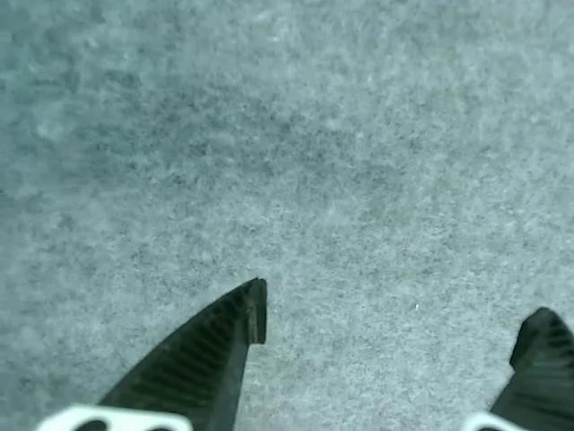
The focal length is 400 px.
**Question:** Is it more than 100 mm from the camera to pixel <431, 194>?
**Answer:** Yes.

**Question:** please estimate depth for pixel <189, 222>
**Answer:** 163 mm.

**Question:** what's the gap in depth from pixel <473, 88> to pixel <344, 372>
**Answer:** 27 mm.

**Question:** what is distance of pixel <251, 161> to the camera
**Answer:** 158 mm.

